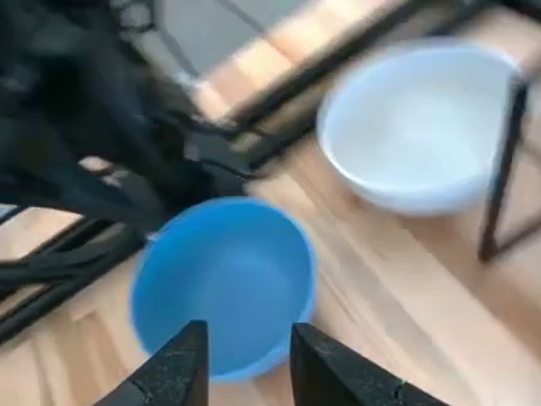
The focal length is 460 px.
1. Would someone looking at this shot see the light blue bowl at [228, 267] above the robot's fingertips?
yes
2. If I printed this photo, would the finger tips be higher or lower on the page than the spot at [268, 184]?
lower
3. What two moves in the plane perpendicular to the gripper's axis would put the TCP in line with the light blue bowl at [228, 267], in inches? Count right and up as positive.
[0.1, -4.0]
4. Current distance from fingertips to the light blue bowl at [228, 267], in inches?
12.6
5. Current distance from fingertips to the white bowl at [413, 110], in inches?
15.3
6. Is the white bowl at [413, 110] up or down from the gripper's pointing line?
up
